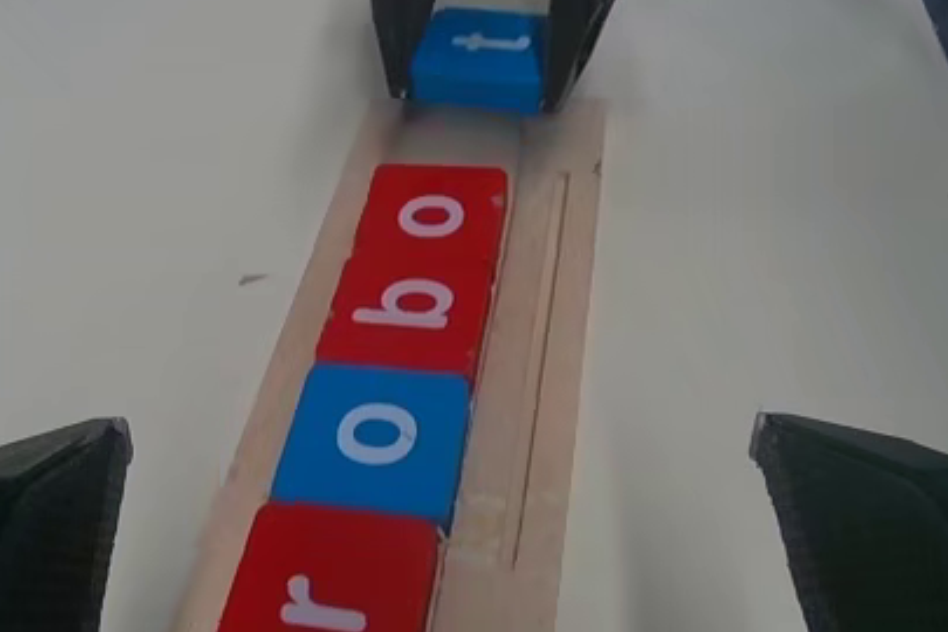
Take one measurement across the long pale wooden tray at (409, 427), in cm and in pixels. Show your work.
True size ≈ 5.9 cm
Edge pixels: (254, 411), (573, 445)
Size in the image = √((573 − 254)² + (445 − 411)²) = 321 px
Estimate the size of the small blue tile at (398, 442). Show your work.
True size ≈ 3.0 cm
Edge pixels: (291, 427), (462, 452)
Size in the image = √((462 − 291)² + (452 − 427)²) = 173 px
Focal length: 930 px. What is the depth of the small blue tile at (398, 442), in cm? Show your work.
Distance = focal length × true size / size in the image = 930 × 3.0 / 173 = 16.1 cm
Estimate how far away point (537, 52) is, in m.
0.202
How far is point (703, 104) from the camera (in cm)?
22.9
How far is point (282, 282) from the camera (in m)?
0.202
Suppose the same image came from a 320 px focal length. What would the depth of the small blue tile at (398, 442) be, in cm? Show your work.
Distance = focal length × true size / size in the image = 320 × 3.0 / 173 = 5.5 cm
